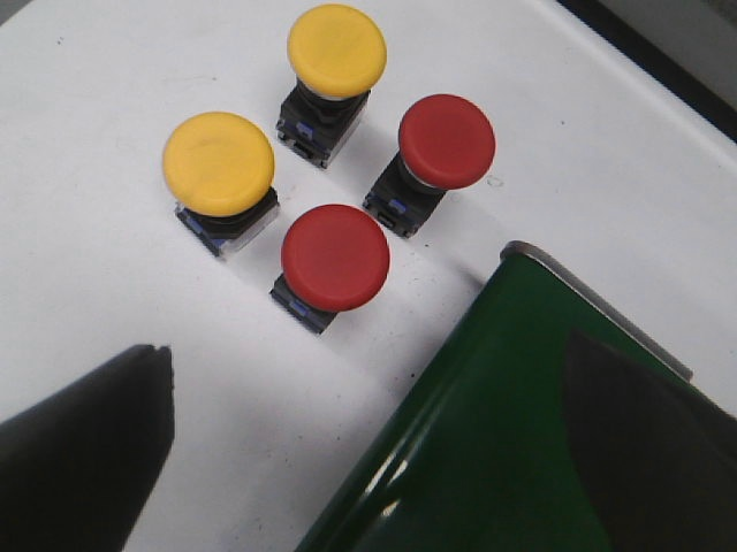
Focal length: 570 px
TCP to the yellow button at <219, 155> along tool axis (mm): 102
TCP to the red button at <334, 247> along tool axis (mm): 89
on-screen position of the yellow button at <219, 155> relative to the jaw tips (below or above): above
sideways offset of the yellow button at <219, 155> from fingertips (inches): left by 2
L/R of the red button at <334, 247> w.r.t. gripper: left
